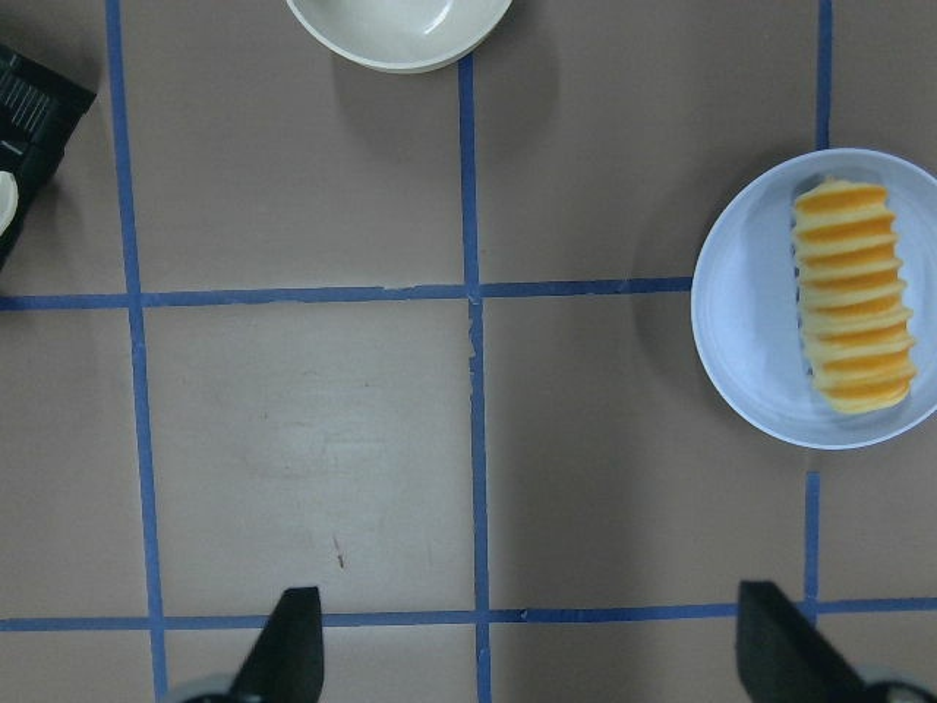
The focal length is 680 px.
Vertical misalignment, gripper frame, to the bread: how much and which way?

Up: 6.9 cm.

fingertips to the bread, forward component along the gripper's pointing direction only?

Around 28.4 cm.

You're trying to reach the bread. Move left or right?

Right.

